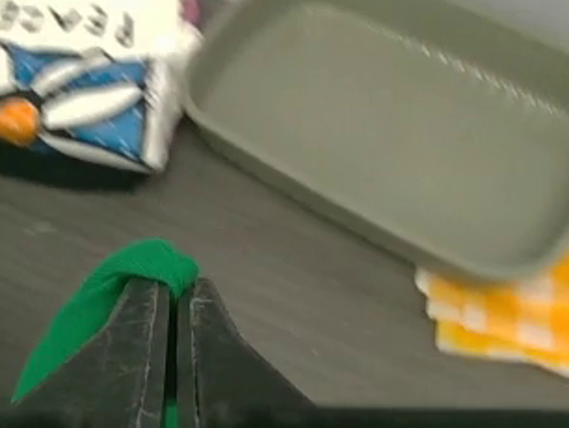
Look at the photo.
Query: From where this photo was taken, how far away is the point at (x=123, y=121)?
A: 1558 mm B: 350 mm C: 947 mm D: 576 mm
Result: D: 576 mm
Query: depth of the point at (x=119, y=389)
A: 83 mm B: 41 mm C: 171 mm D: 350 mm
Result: A: 83 mm
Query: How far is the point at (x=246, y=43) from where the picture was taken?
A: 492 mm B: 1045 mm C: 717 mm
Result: C: 717 mm
